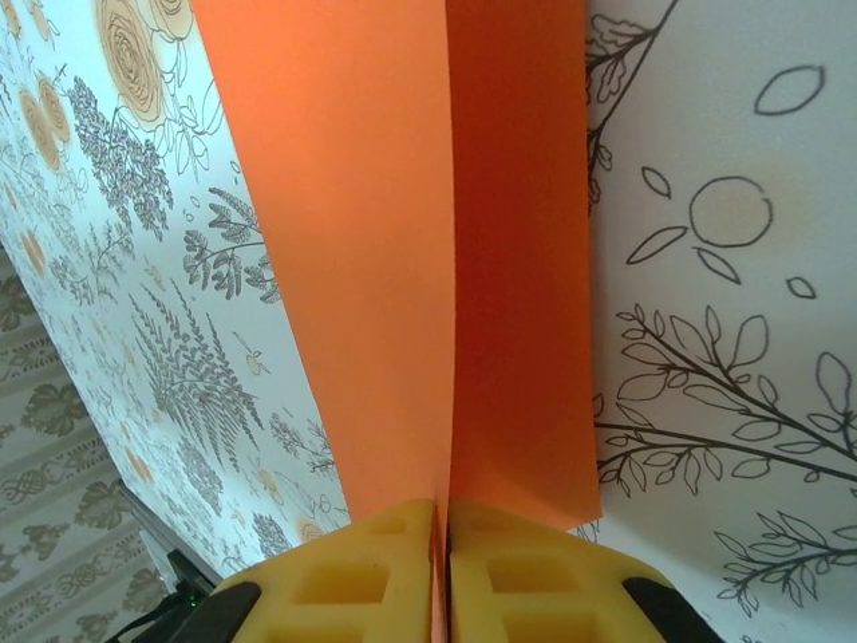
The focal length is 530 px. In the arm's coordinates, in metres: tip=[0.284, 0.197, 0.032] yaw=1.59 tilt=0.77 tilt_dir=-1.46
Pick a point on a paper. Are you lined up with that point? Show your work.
Paper: pixel (388, 268)
Where the gripper would land if lowered straight down: (467, 496)
Error right in the image ~ -0.027 m
Error up in the image ~ 0.036 m
Image right, in the arm's axes = (cos(yaw), sin(yaw)) = (cos(1.59), sin(1.59)) = (-0.019, 1.000)
Image up, in the arm's axes = (-sin(yaw), cos(yaw)) = (-1.000, -0.019)
Move = error right * image right + error up * image up = -0.027 * (-0.019, 1.000) + 0.036 * (-1.000, -0.019) = (-0.035, -0.028) m
New position = tip + move = (0.284, 0.197) + (-0.035, -0.028) = (0.249, 0.169) m
Length of the move = sqrt((-0.035)**2 + (-0.028)**2) = 0.045 m
Lined up (within 0.02 m)? 0.045 >= 0.02, so no
